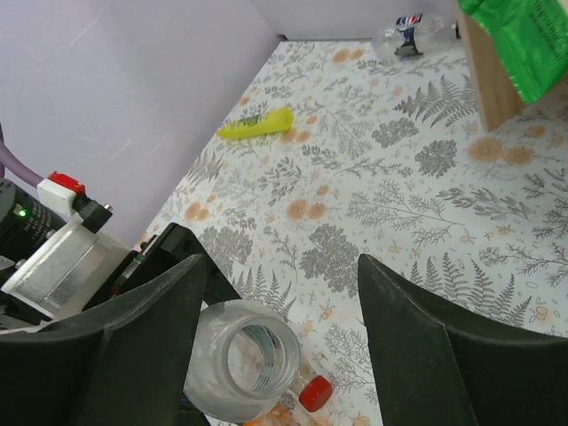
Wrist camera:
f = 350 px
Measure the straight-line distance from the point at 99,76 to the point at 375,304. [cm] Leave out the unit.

77.3

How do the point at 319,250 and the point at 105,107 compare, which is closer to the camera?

point at 319,250

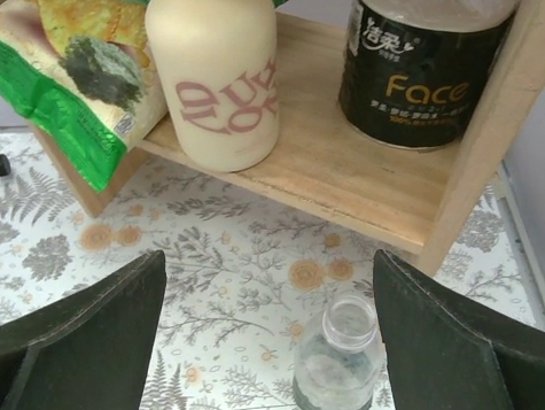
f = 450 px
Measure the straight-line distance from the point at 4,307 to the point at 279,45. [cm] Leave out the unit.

41.9

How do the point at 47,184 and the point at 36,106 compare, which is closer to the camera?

point at 36,106

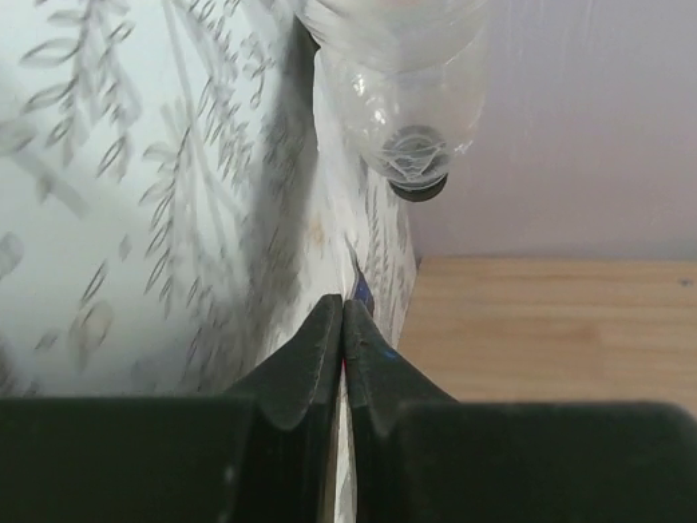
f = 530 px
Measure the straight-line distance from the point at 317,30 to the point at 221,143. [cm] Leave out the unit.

6.0

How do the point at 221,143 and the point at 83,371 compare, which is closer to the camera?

point at 83,371

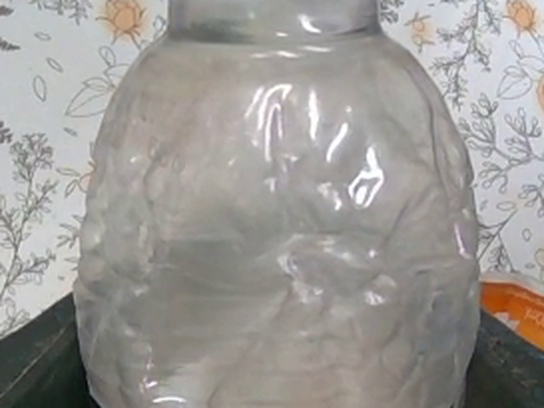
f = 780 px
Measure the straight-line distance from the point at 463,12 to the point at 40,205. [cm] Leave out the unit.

24.7

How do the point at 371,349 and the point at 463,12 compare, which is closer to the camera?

point at 371,349

